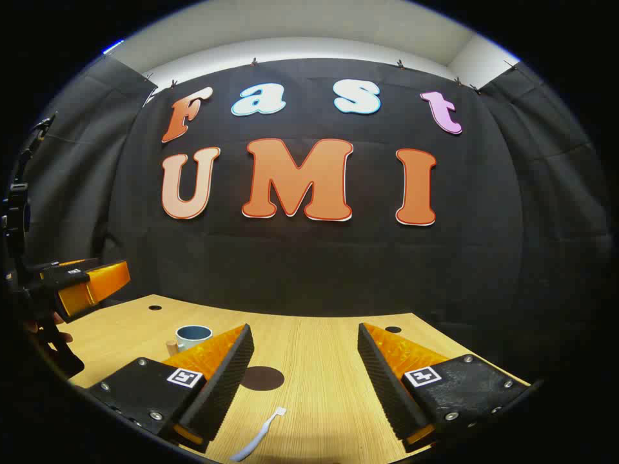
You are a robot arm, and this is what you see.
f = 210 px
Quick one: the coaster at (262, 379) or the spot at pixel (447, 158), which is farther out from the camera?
Looks like the spot at pixel (447, 158).
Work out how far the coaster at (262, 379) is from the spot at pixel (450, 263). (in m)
Around 0.658 m.
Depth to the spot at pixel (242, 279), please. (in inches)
It's about 25.4 in away.
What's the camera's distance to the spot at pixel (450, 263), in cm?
Looks like 57.0 cm.
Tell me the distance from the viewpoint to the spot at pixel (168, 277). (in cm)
It's roughly 66.0 cm from the lens.
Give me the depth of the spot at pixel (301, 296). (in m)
Roughly 0.628 m from the viewpoint.
